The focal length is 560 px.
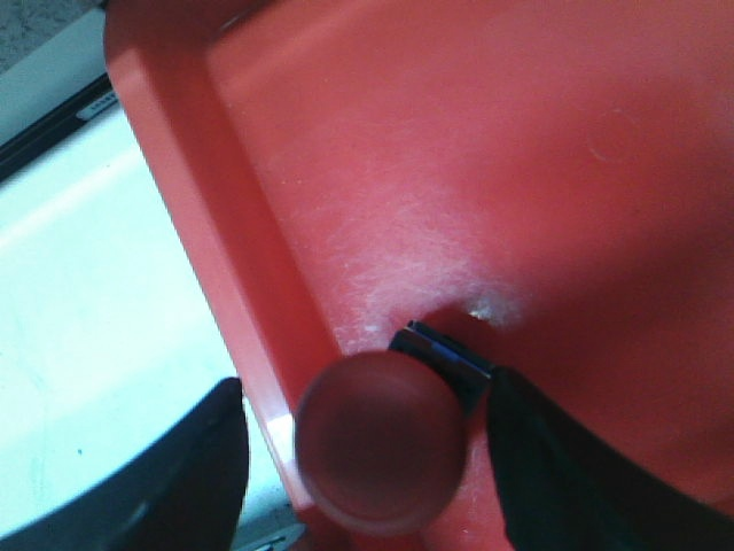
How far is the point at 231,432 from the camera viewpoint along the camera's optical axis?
9.8 cm

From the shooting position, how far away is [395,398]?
11.4 cm

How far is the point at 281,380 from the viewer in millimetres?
173

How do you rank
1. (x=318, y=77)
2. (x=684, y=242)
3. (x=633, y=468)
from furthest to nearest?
(x=318, y=77)
(x=684, y=242)
(x=633, y=468)

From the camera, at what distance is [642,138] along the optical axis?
0.573ft

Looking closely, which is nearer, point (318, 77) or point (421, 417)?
point (421, 417)

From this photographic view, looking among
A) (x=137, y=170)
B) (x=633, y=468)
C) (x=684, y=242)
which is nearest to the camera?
(x=633, y=468)

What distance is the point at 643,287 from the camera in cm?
17.3

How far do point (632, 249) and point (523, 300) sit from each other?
36 mm

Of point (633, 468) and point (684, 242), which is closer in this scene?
point (633, 468)

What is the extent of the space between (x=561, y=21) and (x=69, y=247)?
205 millimetres

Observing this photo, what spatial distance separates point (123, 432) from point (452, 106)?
176 mm

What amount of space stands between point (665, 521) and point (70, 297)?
23.0 centimetres

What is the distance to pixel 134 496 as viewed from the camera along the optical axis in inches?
2.85

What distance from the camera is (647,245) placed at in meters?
0.173

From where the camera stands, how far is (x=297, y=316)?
191mm

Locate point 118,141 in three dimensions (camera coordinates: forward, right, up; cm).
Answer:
(23.1, -10.0, 4.9)

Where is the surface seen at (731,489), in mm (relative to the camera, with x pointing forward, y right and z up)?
(163, 105, -65)

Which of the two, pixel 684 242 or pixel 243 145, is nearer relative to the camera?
pixel 684 242

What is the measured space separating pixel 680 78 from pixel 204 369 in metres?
0.189

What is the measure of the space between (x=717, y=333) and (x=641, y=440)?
0.038 metres

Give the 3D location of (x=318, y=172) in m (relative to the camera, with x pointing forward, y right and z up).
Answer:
(0.204, -0.016, 0.032)

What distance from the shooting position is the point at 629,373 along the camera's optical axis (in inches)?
6.80
